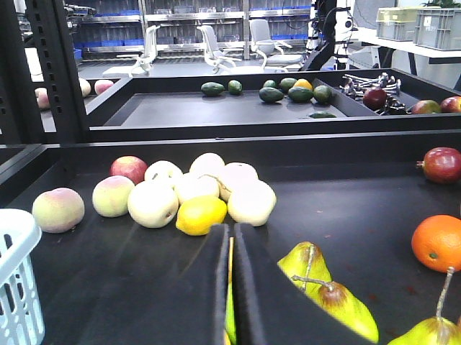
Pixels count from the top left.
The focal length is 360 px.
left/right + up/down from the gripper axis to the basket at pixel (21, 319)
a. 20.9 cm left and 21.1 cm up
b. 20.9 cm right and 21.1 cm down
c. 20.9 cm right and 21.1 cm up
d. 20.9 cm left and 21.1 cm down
d.

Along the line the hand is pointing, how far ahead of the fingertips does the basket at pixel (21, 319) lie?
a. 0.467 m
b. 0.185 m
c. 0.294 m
b.

